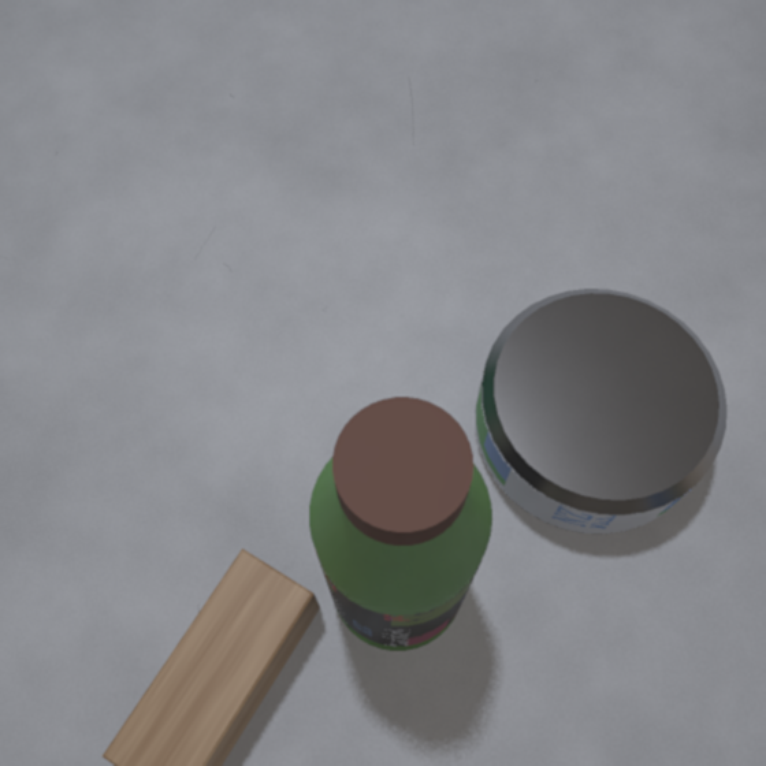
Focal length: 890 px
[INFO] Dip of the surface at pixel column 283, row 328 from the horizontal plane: 0°
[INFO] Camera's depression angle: 67°
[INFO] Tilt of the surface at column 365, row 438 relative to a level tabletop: 0°
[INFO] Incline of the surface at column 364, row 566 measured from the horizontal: 69°
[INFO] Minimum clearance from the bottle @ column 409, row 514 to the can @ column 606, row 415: 1.1 in
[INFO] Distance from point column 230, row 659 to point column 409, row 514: 4.8 in
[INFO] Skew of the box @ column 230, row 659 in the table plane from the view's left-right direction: 59°
